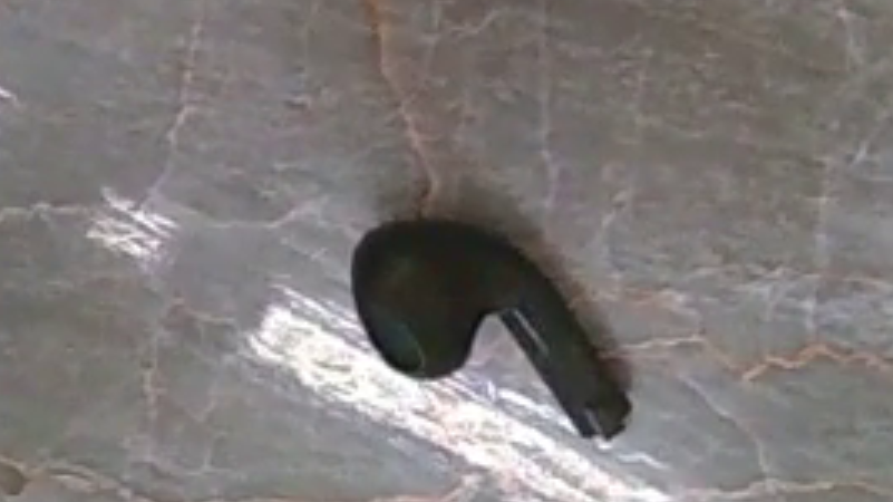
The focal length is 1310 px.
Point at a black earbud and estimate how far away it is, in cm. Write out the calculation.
Position in the image: (473, 316)
Edge pixels: (352, 268), (608, 355)
Size in pixels = sqrt((608 - 352)^2 + (355 - 268)^2) = 270 px
True size: about 2.8 cm
Distance = focal length * true size / size in pixels = 1310 * 2.8 / 270 = 13.6 cm
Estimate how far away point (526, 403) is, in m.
0.138
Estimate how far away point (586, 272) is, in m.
0.131
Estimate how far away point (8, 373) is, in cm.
15.0
